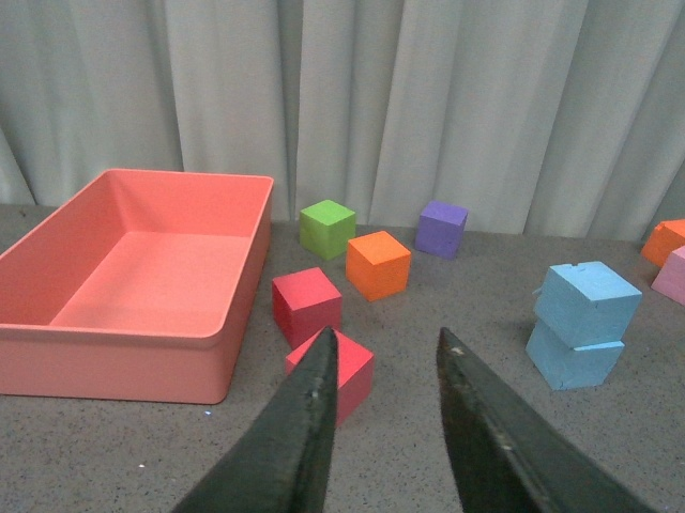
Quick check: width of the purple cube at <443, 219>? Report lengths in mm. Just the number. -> 64
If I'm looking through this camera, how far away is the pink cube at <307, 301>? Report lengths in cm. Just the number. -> 45.7
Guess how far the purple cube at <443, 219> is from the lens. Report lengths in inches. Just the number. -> 24.7
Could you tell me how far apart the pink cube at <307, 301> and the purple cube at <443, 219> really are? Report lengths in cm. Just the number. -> 27.4
